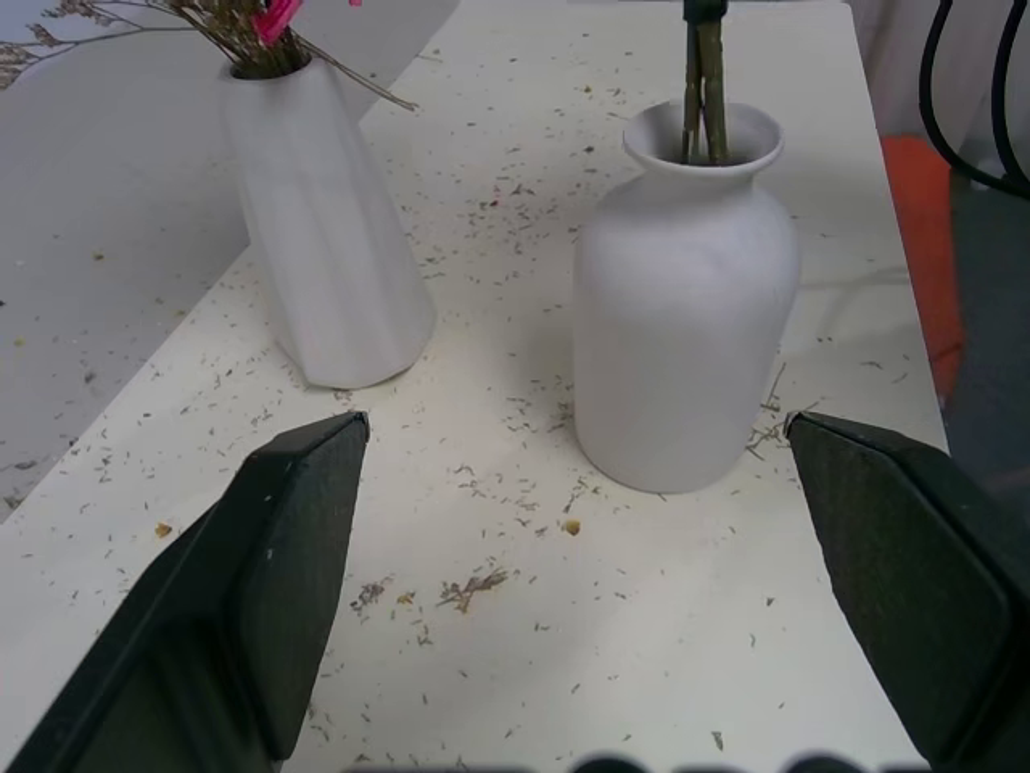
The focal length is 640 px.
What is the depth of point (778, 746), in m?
0.178
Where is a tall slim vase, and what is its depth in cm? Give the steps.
Position in the image: (321, 242)
Opposite edges: (286, 77), (373, 383)
Apparent size = √((373 - 286)² + (383 - 77)²) = 318 px
True size ≈ 12.6 cm
Distance = focal length · true size / apparent size = 640 · 12.6 / 318 = 25.4 cm
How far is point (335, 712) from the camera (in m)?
0.192
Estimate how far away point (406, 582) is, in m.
0.220
